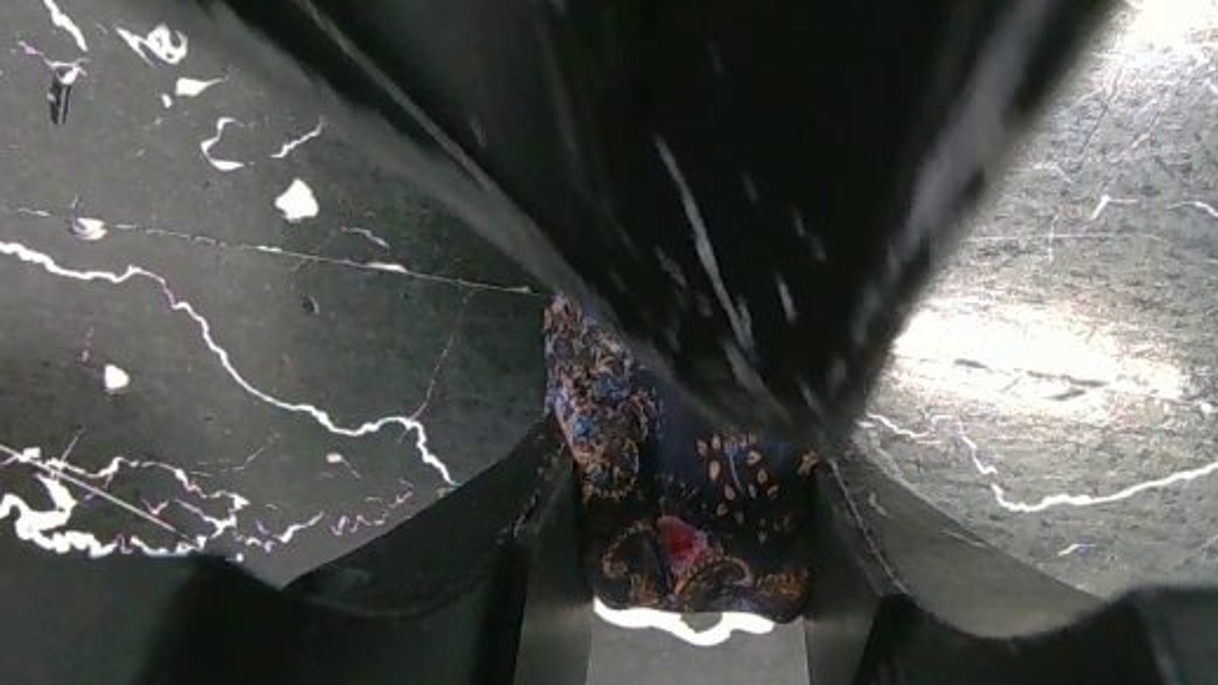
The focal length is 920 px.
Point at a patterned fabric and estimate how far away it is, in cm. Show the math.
Location: (695, 510)
Endpoints: (570, 451), (814, 469)
Span in pixels = sqrt((814 - 570)^2 + (469 - 451)^2) = 245 px
Physical span: about 3.1 cm
Depth = focal length * physical span / span in pixels = 920 * 3.1 / 245 = 11.6 cm
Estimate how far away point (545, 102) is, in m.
0.06
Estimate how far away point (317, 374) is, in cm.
15.7
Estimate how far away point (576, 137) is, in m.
0.06
